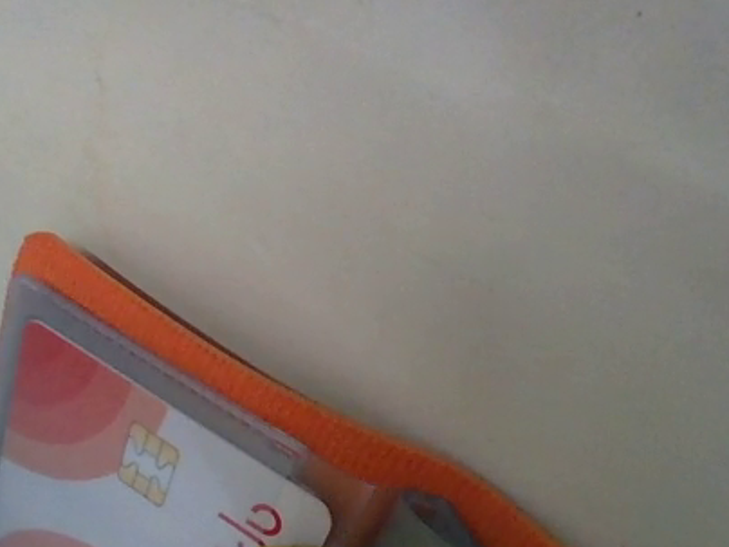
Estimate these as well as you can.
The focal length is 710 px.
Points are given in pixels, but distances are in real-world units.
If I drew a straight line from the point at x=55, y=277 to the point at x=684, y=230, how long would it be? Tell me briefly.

I'd say 8.1 cm.

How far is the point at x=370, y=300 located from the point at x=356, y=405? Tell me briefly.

About 1.5 cm.

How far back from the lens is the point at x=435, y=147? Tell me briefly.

I'd estimate 8.5 cm.

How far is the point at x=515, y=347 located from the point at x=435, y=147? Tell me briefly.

Around 2.5 cm.

